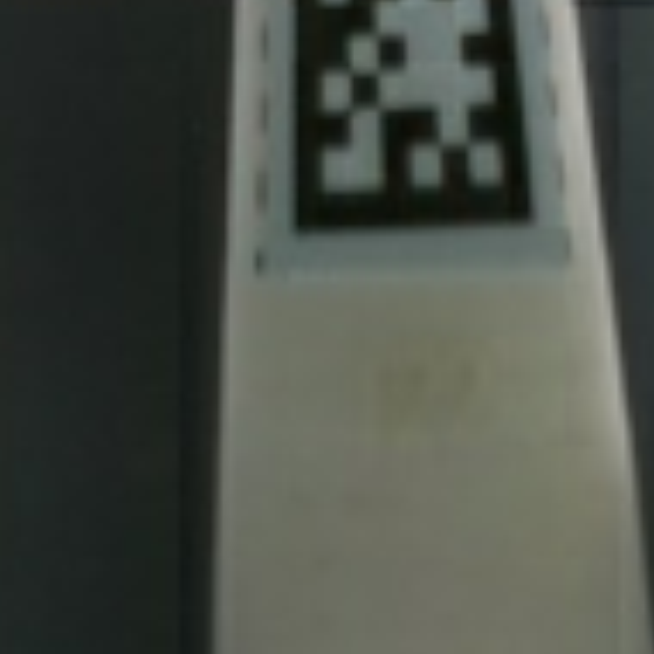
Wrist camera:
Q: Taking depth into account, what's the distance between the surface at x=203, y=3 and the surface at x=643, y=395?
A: Around 14.5 cm
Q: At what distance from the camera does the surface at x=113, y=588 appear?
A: Around 35.9 cm
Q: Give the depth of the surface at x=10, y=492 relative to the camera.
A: Around 33.9 cm
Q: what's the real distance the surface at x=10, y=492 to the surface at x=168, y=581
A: Around 5.3 cm
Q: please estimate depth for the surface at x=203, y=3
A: Around 25.7 cm
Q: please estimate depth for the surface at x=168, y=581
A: Around 35.8 cm
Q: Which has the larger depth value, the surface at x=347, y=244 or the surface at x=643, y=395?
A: The surface at x=643, y=395
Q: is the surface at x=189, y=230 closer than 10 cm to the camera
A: No
